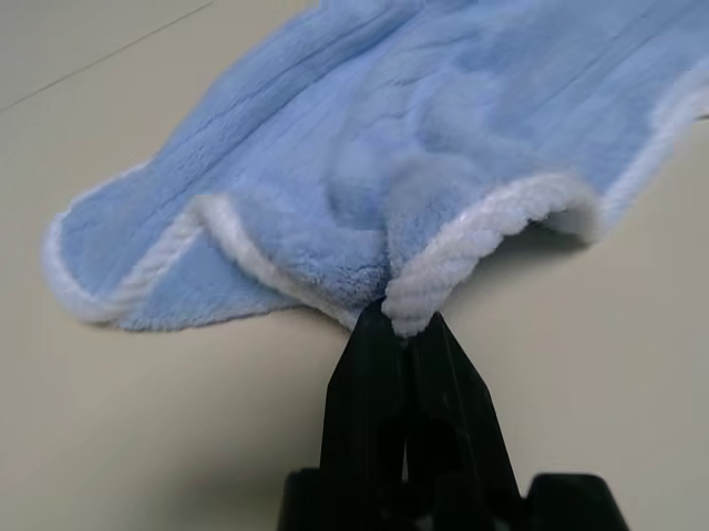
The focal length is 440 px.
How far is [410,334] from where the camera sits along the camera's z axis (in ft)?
0.332

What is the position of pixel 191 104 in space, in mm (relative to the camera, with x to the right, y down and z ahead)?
(-96, -98, 259)

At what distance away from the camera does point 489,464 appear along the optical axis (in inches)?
2.76

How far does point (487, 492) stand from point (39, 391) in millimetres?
170

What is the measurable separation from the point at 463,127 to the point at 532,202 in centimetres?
6.3

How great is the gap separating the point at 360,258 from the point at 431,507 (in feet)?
0.260

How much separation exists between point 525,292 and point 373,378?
0.094 meters

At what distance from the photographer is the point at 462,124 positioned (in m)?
0.169

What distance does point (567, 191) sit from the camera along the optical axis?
0.121 m

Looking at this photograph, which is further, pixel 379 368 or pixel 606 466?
pixel 606 466

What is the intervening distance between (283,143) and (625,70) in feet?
0.465

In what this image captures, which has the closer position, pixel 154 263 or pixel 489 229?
pixel 489 229

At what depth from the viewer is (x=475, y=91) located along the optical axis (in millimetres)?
183

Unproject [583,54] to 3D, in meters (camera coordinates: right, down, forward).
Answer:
(0.096, -0.090, 0.183)

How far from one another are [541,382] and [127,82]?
300mm

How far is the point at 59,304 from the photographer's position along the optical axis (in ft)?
0.599

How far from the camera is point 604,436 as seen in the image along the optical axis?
128 millimetres

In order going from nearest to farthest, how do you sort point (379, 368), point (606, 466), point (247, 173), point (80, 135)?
point (379, 368) → point (606, 466) → point (247, 173) → point (80, 135)

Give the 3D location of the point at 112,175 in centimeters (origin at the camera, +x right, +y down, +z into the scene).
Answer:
(-12.8, -5.0, 23.2)

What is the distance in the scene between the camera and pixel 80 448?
14.9 cm

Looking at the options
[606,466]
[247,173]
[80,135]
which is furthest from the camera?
[80,135]

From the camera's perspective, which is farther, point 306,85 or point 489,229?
point 306,85

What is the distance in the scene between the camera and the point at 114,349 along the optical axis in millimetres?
168
